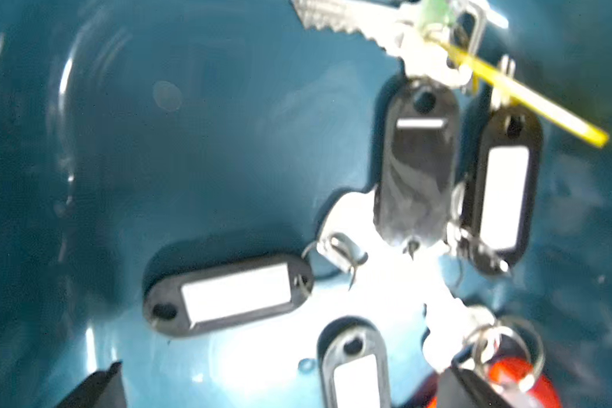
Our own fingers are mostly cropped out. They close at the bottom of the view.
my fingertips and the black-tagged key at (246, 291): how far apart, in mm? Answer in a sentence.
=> The gap from the gripper tips to the black-tagged key at (246, 291) is around 27 mm.
